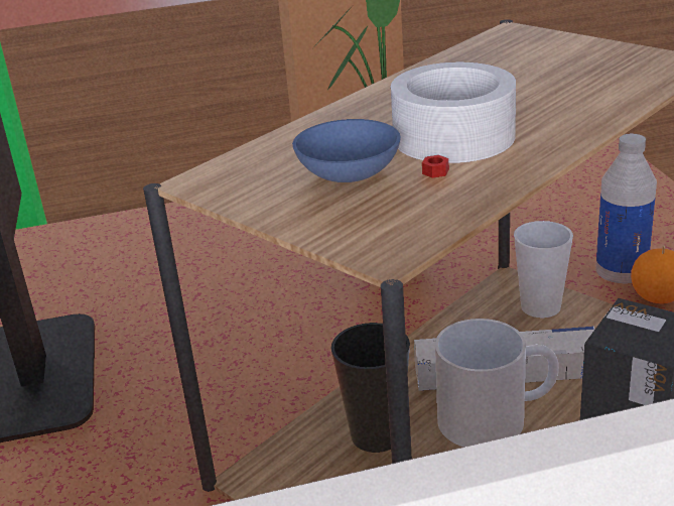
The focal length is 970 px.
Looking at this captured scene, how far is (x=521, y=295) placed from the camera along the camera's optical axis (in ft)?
3.754

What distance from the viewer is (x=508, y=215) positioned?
1.204m

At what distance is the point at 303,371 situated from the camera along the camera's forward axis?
109.5 centimetres

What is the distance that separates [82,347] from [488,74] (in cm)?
60.5

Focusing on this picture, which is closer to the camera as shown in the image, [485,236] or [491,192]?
[491,192]

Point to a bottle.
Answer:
(625, 211)

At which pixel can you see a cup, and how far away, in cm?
[364,384], 90.8 cm

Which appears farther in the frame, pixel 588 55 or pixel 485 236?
pixel 485 236

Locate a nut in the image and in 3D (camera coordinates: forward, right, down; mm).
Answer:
(435, 166), at (754, 77, -67)

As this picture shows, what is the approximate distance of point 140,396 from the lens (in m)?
1.078

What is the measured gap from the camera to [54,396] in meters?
1.074

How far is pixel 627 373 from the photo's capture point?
75.0 centimetres

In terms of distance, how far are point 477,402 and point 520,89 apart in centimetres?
29.9

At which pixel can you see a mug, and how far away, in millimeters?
[487, 392], 917 millimeters

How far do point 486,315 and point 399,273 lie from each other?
0.533m

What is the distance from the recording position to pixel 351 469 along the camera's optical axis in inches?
37.16

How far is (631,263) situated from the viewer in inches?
46.61

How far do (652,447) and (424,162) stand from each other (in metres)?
0.440

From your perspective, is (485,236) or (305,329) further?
(485,236)

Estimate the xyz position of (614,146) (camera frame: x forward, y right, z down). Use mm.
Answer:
(1542, 441, -169)

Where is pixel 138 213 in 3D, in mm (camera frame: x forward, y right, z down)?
(1468, -300, -60)
